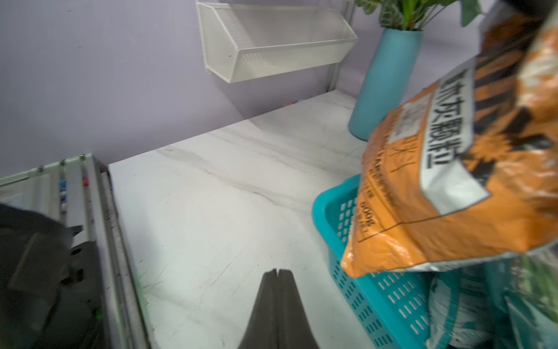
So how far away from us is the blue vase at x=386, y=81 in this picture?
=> 39.9 centimetres.
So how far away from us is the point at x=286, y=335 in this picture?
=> 6.0 centimetres.
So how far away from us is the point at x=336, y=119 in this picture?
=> 56.7 centimetres.
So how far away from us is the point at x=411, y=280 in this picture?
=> 24.8 centimetres.
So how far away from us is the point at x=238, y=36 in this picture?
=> 41.5 centimetres.
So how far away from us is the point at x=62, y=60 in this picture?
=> 30.5 centimetres.
